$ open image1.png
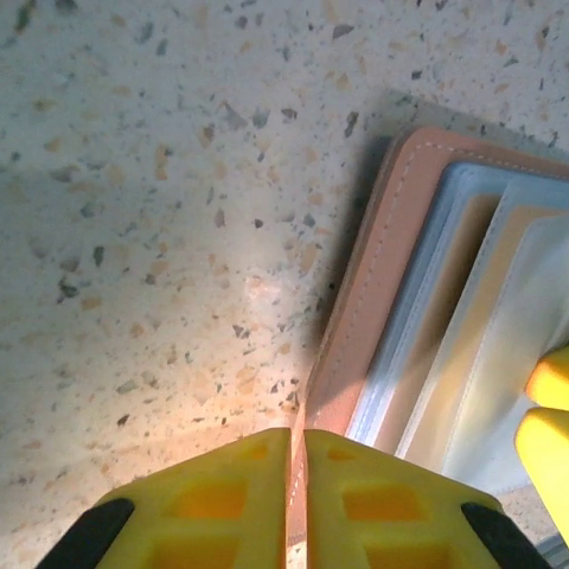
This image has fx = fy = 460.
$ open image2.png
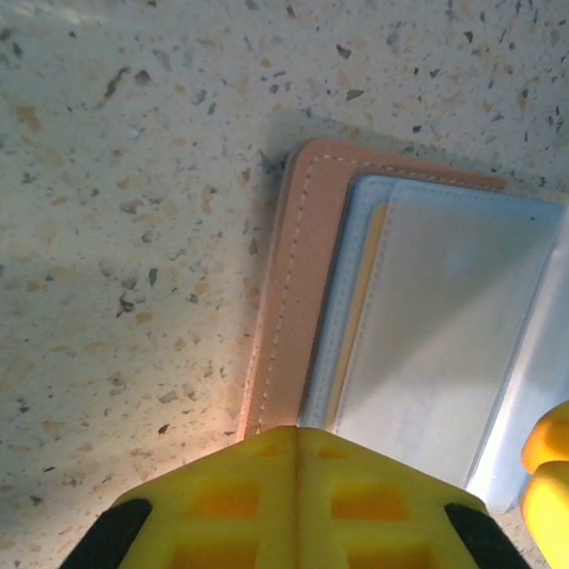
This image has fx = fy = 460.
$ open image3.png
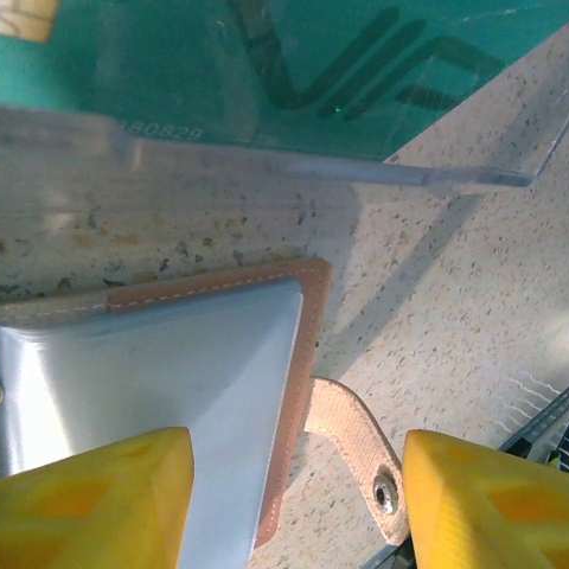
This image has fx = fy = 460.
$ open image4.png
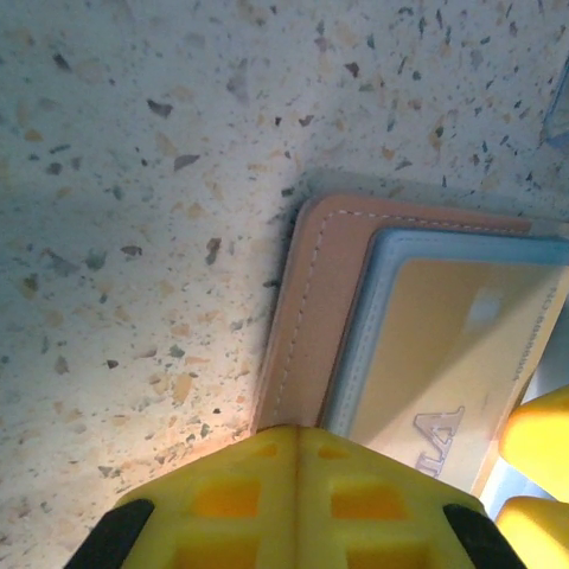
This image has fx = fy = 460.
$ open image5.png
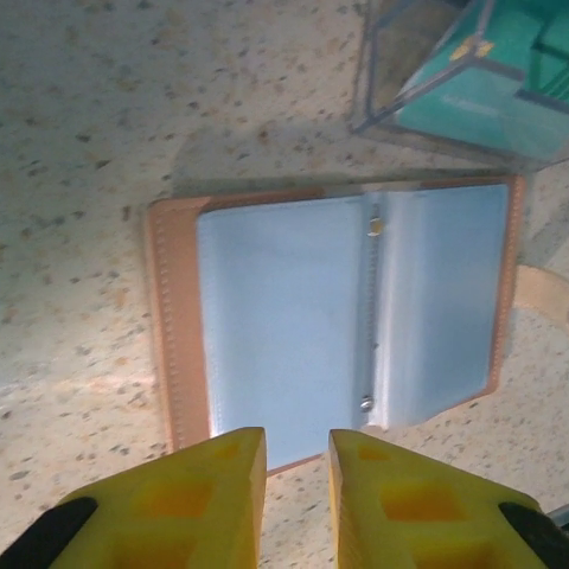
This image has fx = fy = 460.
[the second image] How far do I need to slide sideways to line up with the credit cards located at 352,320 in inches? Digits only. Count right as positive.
+0.4
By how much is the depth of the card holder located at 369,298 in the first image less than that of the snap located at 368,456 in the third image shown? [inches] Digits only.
1.5
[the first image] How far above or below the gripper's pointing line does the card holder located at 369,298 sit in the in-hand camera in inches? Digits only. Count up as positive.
+1.1
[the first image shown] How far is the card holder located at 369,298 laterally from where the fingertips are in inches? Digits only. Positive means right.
+0.6
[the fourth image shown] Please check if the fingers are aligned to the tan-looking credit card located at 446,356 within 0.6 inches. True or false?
False
